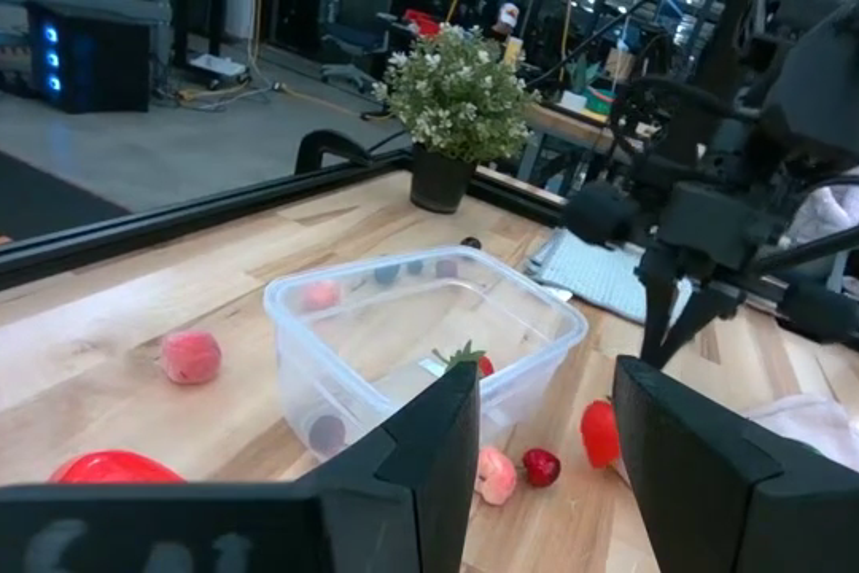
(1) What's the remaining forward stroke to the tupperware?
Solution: 26.0 centimetres.
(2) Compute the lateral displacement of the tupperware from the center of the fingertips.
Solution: 6.9 centimetres left.
